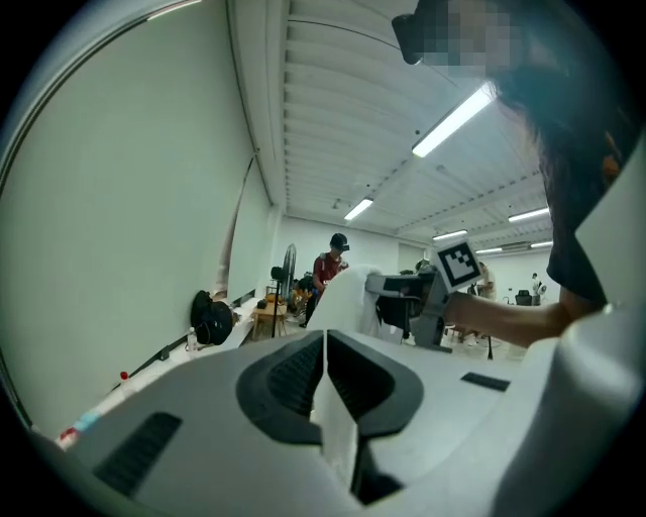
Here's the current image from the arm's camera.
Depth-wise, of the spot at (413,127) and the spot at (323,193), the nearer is the spot at (413,127).
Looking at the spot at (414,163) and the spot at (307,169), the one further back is the spot at (307,169).
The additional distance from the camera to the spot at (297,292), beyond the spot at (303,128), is 178 cm.
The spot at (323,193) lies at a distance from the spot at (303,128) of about 165 cm.
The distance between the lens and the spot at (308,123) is 152 cm.
